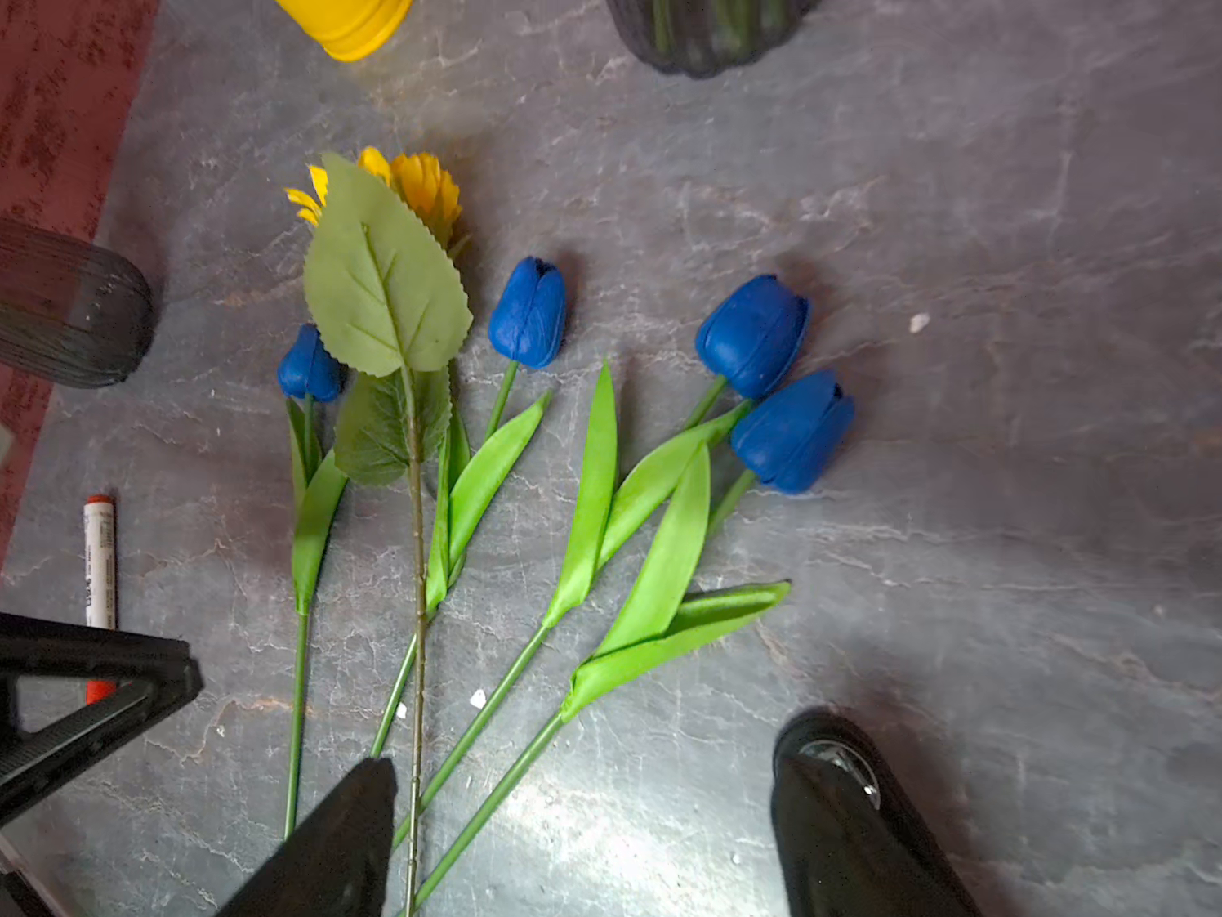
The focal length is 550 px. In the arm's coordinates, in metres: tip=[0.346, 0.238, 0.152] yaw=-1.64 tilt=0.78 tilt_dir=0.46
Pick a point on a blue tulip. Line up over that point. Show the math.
Blue tulip: pixel (785, 440)
Where the gripper would land: (734, 683)
Error right in the image ~ 0.027 m
Error up in the image ~ 0.082 m
Image right, in the arm's axes = (cos(yaw), sin(yaw)) = (cos(-1.64), sin(-1.64)) = (-0.069, -0.998)
Image up, in the arm's axes = (-sin(yaw), cos(yaw)) = (0.998, -0.069)
Move = error right * image right + error up * image up = 0.027 * (-0.069, -0.998) + 0.082 * (0.998, -0.069) = (0.080, -0.033) m
Goal = tip + move = (0.346, 0.238) + (0.080, -0.033) = (0.426, 0.205) m
Distance to move = sqrt(0.080**2 + (-0.033)**2) = 0.087 m
Lined up already (within 0.02 m)? 0.087 >= 0.02, so no
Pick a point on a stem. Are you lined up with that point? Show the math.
Stem: pixel (556, 722)
Where the gripper would land: (734, 683)
Error right in the image ~ -0.074 m
Error up in the image ~ -0.019 m
Image right, in the arm's axes = (cos(yaw), sin(yaw)) = (cos(-1.64), sin(-1.64)) = (-0.069, -0.998)
Image up, in the arm's axes = (-sin(yaw), cos(yaw)) = (0.998, -0.069)
Move = error right * image right + error up * image up = -0.074 * (-0.069, -0.998) + (-0.019) * (0.998, -0.069) = (-0.014, 0.075) m
Goal = tip + move = (0.346, 0.238) + (-0.014, 0.075) = (0.332, 0.313) m
Distance to move = sqrt((-0.014)**2 + 0.075**2) = 0.076 m
Lined up (within 0.02 m)? 0.076 >= 0.02, so no
